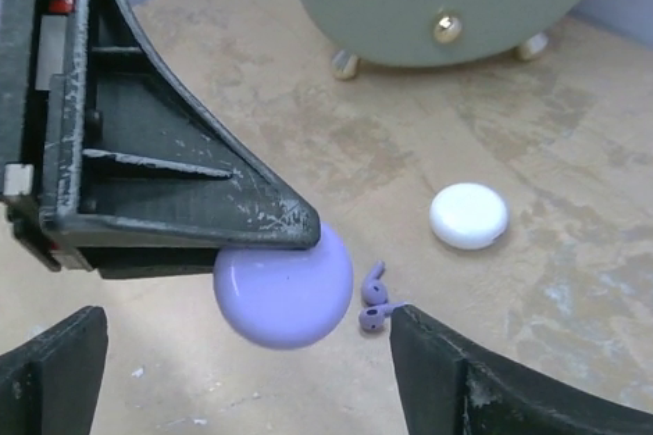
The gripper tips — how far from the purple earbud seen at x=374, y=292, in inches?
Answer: Approximately 8.2 in.
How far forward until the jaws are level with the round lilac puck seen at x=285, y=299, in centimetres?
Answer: Approximately 2.4 cm.
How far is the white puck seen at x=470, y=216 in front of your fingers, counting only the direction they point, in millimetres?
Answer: Approximately 160 mm.
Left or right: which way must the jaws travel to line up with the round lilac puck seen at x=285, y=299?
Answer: Right.
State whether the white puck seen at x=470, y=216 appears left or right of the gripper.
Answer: Right.
